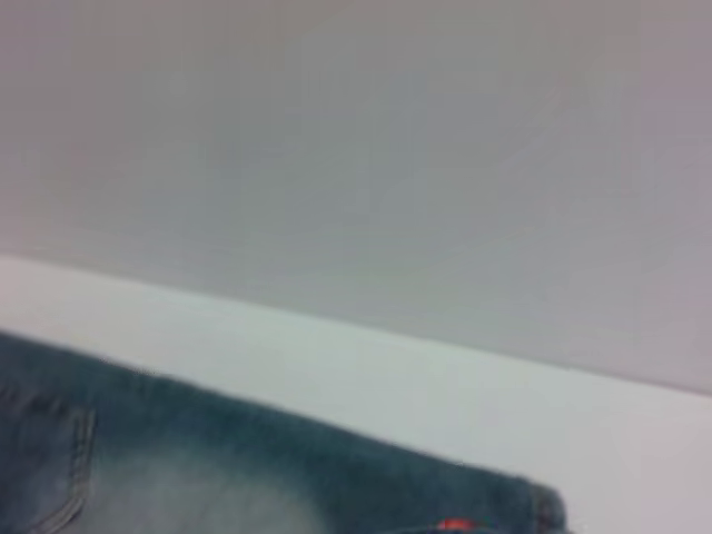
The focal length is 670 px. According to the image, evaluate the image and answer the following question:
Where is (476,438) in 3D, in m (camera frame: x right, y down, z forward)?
(0.069, 0.103, 0.410)

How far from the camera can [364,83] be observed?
1.251ft

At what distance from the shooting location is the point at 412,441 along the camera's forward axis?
1.317 ft

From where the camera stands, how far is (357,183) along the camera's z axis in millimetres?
422

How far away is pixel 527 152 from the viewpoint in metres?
0.39

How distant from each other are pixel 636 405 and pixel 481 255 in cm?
14.6

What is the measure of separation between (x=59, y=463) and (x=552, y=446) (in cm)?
28.0

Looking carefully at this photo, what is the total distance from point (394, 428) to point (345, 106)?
19.4 cm

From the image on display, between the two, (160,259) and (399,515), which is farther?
(160,259)

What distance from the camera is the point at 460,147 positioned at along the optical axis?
39.5 cm

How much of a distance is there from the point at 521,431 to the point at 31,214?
36.0 centimetres

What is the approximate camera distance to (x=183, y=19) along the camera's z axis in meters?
0.37

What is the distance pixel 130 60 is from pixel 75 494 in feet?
0.79

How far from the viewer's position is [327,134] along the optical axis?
15.91 inches

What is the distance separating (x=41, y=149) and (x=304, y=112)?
0.583 feet

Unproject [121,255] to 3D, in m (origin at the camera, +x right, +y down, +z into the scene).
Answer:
(-0.173, -0.010, 0.485)

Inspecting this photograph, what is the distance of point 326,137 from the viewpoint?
1.330 feet

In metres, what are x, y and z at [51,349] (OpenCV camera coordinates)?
(-0.196, 0.051, 0.427)

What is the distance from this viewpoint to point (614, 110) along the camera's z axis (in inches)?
14.49
